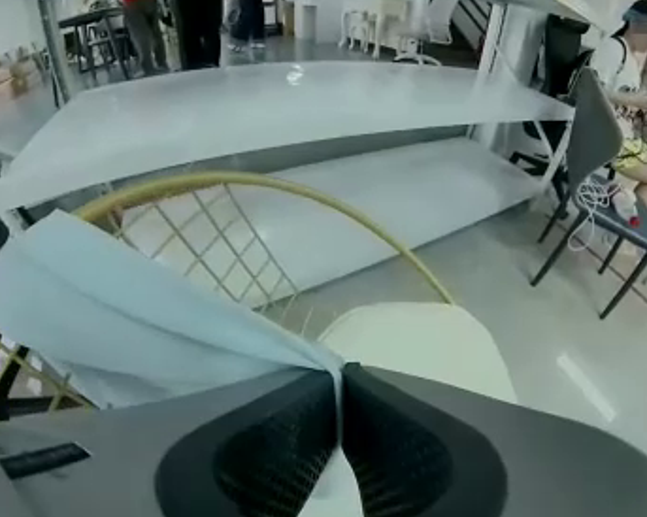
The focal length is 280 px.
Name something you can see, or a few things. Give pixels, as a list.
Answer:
- clothing (104, 304)

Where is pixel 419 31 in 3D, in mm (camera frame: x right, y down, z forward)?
(964, -2294, 2245)

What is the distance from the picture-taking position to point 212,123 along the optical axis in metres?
0.463

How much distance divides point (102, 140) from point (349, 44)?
424.8cm

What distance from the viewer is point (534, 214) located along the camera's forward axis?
1322 millimetres

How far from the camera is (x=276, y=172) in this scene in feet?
3.991

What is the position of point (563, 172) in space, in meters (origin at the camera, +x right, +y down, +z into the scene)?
(1.429, -0.474, 1.319)

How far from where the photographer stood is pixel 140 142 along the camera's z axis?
40.4cm

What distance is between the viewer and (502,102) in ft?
2.525

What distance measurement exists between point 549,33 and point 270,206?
5.305ft

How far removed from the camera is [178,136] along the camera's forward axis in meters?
0.421

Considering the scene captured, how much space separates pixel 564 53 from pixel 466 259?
1.276 m

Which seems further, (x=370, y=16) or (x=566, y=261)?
(x=370, y=16)

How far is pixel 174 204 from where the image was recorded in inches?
42.17

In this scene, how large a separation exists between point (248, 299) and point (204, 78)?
65.8 cm

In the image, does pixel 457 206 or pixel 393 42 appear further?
pixel 393 42

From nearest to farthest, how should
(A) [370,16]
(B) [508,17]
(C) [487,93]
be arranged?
(C) [487,93], (B) [508,17], (A) [370,16]

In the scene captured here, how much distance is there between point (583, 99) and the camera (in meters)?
0.661
